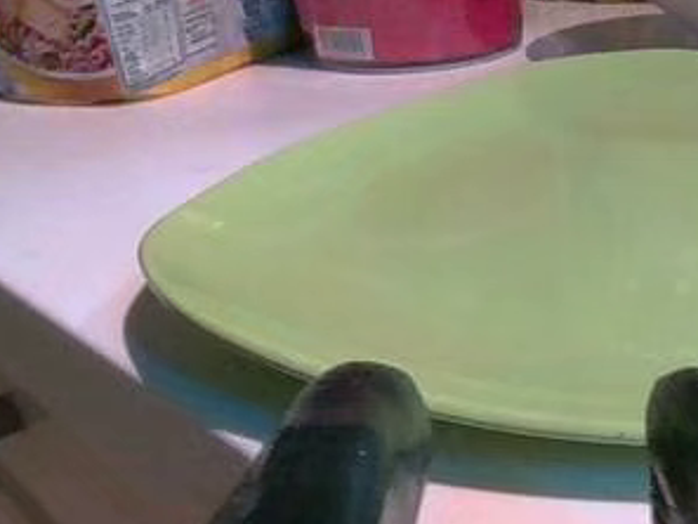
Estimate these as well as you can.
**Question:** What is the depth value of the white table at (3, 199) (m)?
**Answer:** It's roughly 0.312 meters from the lens.

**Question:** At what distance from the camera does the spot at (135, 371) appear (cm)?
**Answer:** Estimated at 19.4 centimeters.

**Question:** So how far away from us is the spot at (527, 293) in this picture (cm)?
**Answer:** Depth: 20.6 centimeters.

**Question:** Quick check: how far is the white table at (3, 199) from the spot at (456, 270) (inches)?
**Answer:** About 6.3 inches, straight-line.

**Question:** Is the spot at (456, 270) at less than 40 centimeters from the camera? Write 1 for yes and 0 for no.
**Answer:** 1

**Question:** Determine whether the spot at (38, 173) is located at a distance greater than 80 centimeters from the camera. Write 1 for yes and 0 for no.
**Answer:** 0

